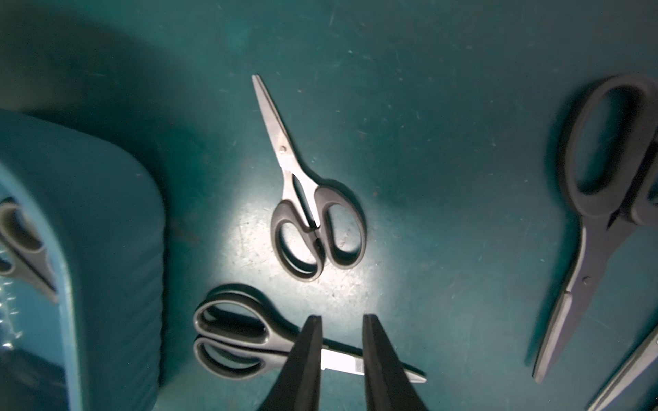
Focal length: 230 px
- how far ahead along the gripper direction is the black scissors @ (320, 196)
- Approximately 6.6 centimetres.
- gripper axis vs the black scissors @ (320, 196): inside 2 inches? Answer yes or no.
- Yes.
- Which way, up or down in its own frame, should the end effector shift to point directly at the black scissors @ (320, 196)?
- Up.
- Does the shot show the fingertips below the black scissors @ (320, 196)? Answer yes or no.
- Yes.
